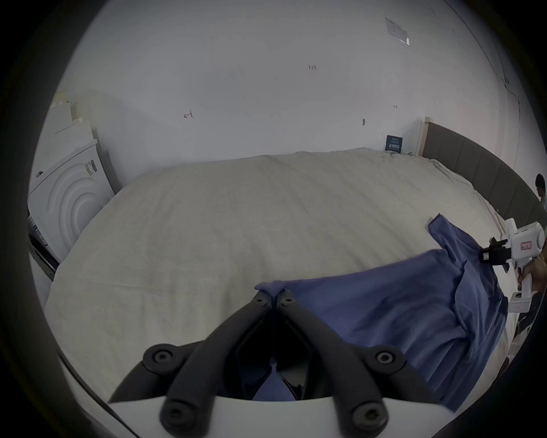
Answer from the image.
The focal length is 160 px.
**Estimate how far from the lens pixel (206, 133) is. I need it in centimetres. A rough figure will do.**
72 cm

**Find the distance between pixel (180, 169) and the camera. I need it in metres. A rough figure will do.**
0.69 m

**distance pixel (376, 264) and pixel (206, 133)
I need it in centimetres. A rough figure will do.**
89 cm

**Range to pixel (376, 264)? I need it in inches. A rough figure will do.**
10 in

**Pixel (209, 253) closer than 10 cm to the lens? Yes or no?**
No

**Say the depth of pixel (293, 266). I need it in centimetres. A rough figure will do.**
26 cm

